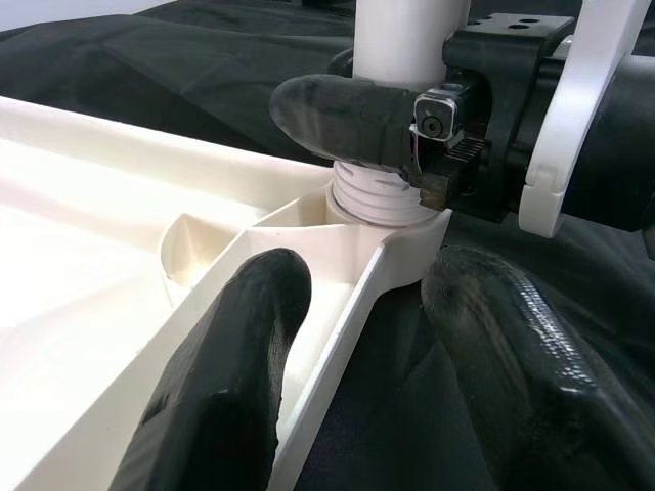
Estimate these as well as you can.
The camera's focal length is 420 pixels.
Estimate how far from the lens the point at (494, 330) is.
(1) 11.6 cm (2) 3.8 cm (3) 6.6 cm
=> (3)
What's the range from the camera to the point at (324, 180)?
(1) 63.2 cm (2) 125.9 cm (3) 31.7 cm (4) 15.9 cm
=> (4)
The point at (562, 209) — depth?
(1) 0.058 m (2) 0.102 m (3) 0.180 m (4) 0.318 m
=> (2)
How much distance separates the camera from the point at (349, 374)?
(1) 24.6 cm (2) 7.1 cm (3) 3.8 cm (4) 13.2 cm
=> (4)
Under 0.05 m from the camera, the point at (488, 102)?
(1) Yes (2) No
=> (2)
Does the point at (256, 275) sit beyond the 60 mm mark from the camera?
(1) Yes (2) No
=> (1)
